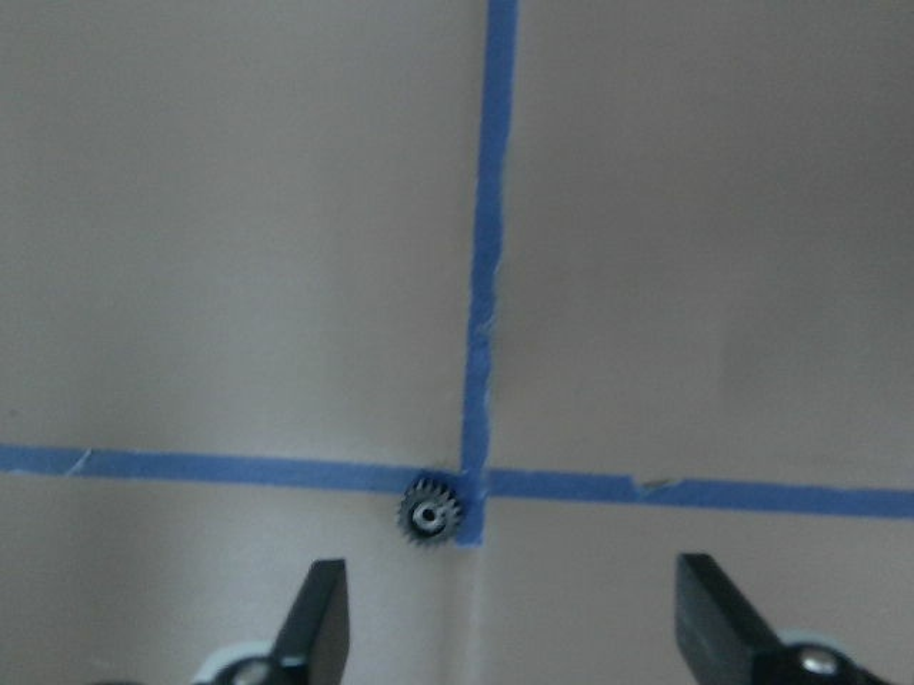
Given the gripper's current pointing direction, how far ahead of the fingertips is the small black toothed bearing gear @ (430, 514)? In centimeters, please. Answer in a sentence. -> The axial distance from the jaws to the small black toothed bearing gear @ (430, 514) is 7.7 centimeters.
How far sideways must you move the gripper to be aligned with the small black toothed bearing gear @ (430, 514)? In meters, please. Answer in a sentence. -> The side offset from the fingertips to the small black toothed bearing gear @ (430, 514) works out to 0.023 meters left.
